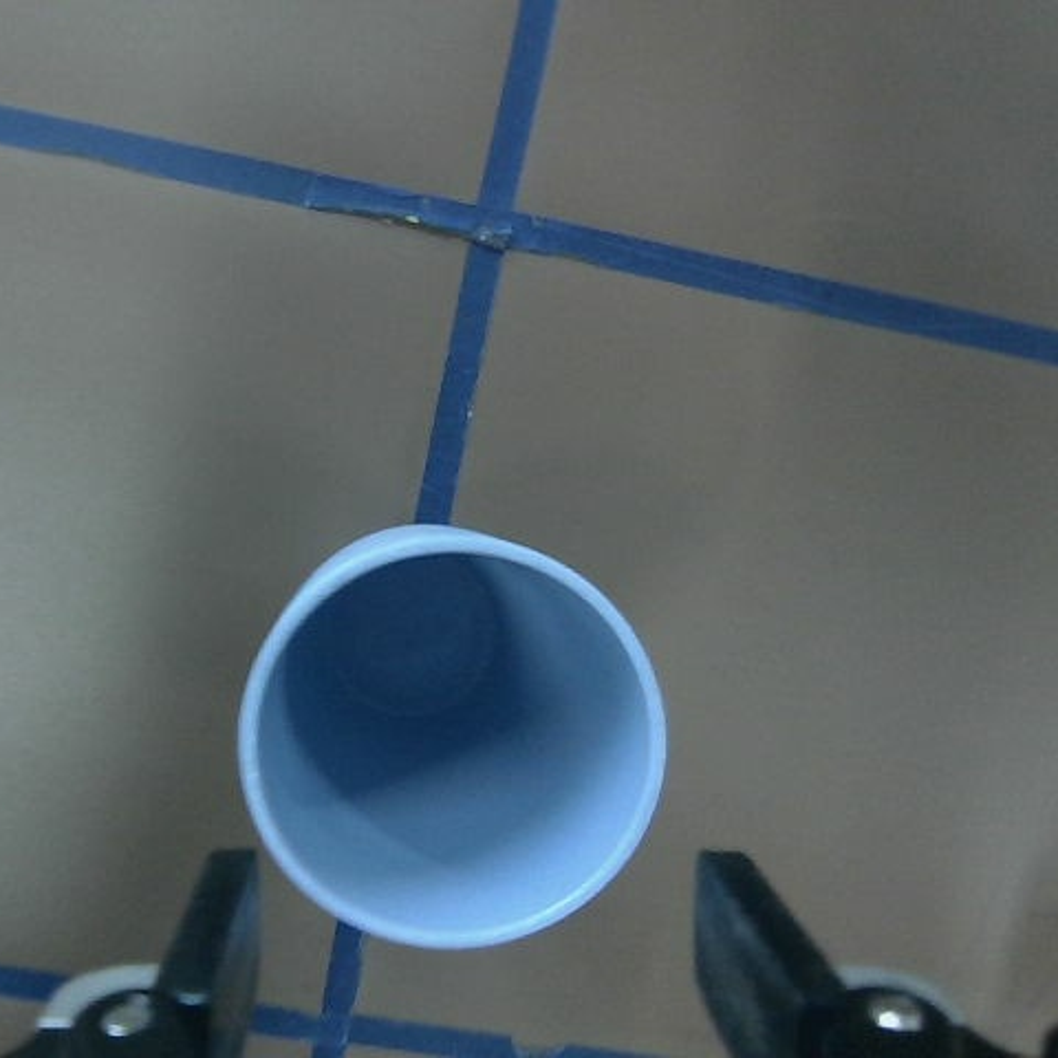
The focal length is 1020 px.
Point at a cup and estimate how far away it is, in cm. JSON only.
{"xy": [455, 728], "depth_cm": 28.2}
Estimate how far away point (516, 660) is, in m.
0.28
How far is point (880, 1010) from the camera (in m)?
0.11
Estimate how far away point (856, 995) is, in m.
0.11
